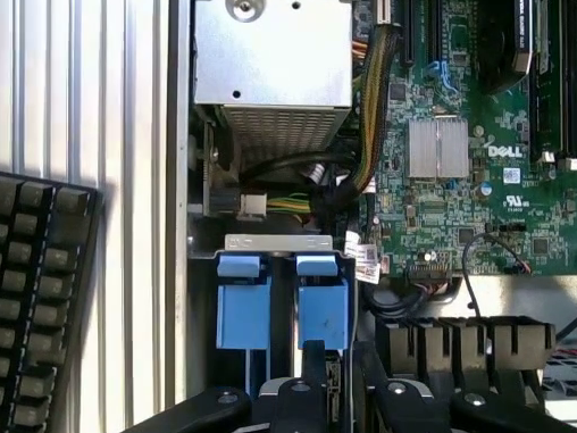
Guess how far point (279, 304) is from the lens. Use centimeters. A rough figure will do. It's about 20 centimeters away.
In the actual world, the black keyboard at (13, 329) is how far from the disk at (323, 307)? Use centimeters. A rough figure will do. Close to 24 centimeters.
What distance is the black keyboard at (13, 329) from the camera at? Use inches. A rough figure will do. Depth: 12 inches.
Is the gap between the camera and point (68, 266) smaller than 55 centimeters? Yes.
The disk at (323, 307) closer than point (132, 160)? Yes.
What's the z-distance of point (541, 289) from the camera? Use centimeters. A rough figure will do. Estimated at 34 centimeters.
